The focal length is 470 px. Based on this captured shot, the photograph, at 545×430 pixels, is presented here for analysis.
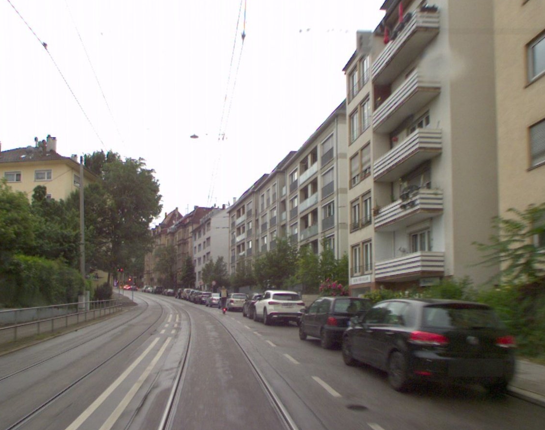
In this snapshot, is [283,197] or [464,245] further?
[283,197]

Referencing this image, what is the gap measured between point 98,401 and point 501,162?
17.2 meters

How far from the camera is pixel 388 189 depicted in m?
27.5

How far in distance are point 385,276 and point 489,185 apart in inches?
251

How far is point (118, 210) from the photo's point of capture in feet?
194

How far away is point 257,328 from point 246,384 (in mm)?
10901

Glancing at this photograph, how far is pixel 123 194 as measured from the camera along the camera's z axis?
5643 cm

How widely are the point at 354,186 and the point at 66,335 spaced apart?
20197mm

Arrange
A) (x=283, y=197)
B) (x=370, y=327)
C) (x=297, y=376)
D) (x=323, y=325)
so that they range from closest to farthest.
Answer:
(x=297, y=376), (x=370, y=327), (x=323, y=325), (x=283, y=197)

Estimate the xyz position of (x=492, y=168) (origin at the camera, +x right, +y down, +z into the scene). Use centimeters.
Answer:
(929, -180, 2221)

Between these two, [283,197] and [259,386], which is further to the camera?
[283,197]

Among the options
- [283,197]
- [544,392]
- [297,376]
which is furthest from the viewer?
[283,197]

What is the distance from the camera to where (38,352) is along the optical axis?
10800mm

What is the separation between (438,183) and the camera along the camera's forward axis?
22954 millimetres

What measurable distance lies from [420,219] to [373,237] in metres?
3.39

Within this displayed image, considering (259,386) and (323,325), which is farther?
(323,325)

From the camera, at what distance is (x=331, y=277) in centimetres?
3661

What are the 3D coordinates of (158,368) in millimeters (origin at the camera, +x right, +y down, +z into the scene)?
(-2209, 2912, 8581)

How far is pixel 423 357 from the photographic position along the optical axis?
277 inches

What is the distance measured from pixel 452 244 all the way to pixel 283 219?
3409cm

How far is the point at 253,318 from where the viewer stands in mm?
24927

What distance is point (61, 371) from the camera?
8.27 metres

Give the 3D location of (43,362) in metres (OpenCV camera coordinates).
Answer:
(-4.98, 3.12, 9.35)
